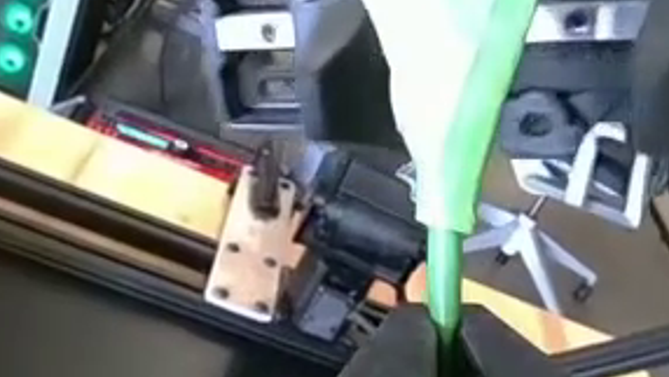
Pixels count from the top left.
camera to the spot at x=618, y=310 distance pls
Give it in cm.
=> around 269.6 cm
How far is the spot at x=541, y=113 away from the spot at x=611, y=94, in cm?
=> around 1.9 cm
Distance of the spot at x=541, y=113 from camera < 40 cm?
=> yes
